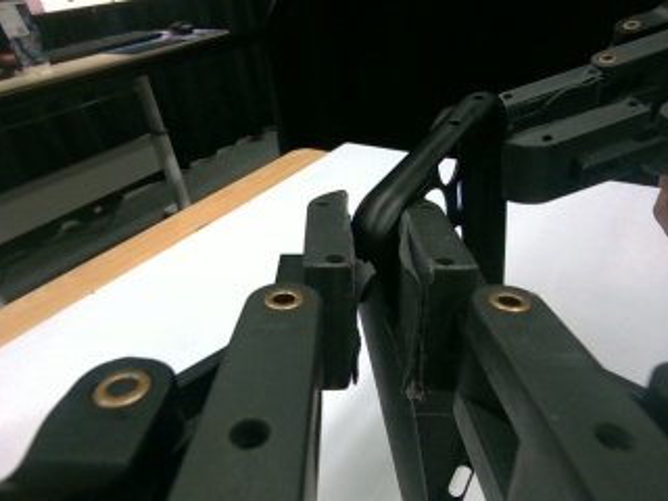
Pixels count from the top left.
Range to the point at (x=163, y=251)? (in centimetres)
47.3cm.
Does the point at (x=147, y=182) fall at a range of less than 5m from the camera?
Yep.
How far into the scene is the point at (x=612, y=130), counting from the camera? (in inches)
5.0in.
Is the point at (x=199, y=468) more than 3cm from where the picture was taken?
Yep.
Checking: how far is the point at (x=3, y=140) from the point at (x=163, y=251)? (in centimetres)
167.2cm.
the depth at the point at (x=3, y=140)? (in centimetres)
169.7cm.
